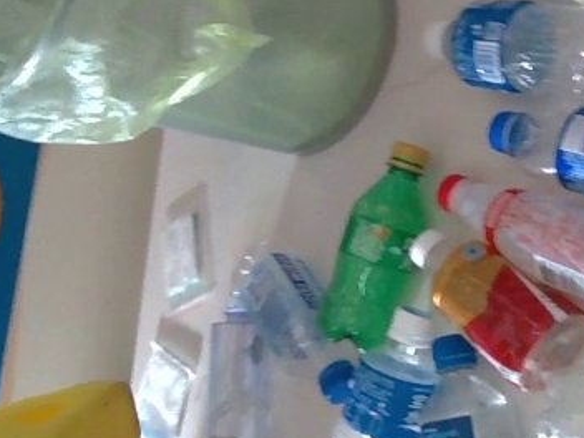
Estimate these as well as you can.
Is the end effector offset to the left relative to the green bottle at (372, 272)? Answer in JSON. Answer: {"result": false}
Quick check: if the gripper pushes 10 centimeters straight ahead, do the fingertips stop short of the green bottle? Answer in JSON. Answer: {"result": true}
